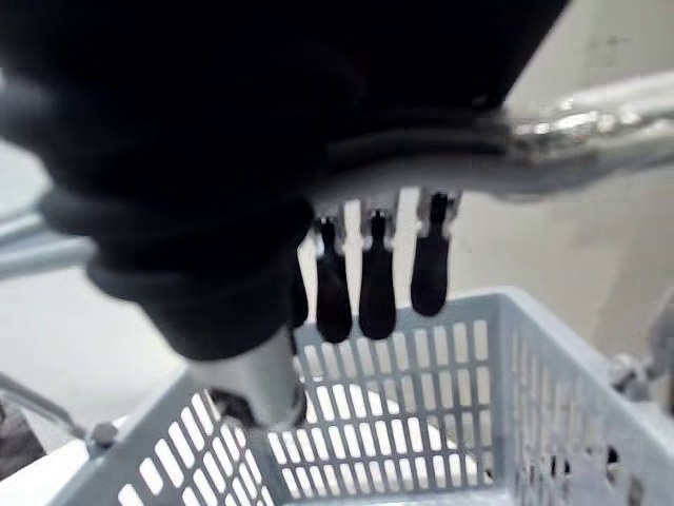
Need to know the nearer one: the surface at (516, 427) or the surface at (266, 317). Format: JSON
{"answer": "surface at (266, 317)"}
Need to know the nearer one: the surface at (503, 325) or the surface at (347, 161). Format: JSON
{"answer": "surface at (347, 161)"}
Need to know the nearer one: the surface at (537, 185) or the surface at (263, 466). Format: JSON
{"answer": "surface at (537, 185)"}
